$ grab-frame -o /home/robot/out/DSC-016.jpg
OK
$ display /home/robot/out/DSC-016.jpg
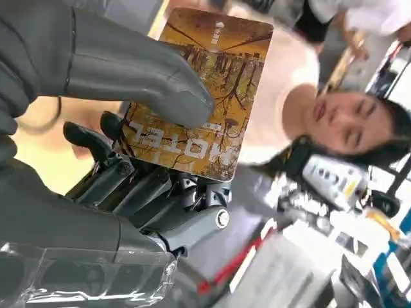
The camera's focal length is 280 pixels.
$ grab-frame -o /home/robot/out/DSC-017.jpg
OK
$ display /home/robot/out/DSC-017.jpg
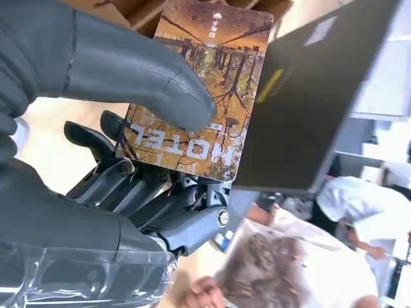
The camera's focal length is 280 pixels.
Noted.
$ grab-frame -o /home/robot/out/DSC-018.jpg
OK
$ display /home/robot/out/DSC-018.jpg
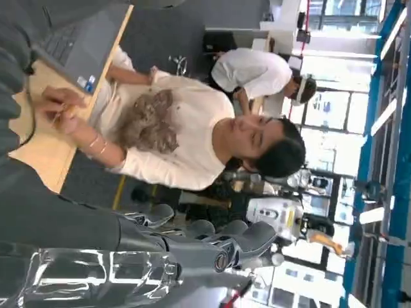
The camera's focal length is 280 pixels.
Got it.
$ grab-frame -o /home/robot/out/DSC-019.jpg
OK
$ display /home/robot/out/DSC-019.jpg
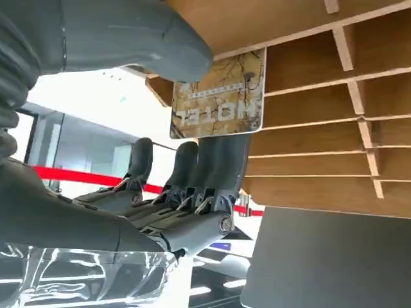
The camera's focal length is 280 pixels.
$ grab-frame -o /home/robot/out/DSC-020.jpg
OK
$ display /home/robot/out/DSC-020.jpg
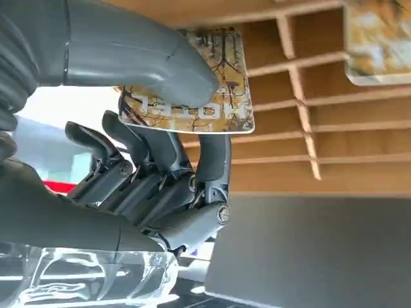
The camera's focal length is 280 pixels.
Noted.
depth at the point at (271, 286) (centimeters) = 26
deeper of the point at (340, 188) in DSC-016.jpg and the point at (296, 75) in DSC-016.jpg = point at (340, 188) in DSC-016.jpg
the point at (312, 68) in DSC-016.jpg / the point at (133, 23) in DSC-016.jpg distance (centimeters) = 47
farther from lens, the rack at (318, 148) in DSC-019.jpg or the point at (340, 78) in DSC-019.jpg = rack at (318, 148) in DSC-019.jpg
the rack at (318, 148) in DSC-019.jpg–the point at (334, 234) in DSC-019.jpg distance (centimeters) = 14
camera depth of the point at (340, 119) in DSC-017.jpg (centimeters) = 24
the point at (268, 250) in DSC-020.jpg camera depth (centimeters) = 28
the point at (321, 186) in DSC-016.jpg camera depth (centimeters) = 180
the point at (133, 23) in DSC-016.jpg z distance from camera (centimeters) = 50
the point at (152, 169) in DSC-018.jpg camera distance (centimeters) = 86
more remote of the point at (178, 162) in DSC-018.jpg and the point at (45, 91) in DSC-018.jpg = point at (178, 162) in DSC-018.jpg
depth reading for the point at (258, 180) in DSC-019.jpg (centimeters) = 23
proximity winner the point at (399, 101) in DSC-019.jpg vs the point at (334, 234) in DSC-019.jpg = point at (399, 101) in DSC-019.jpg
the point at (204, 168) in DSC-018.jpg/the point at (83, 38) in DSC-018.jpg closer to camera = point at (83, 38) in DSC-018.jpg
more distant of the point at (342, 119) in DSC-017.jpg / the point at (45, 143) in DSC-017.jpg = point at (45, 143) in DSC-017.jpg
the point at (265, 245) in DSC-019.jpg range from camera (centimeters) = 30
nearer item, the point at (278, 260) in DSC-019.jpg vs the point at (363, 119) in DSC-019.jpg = point at (363, 119) in DSC-019.jpg
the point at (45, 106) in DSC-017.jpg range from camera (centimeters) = 28
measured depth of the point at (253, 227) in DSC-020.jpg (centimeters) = 30
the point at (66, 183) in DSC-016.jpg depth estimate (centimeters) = 57
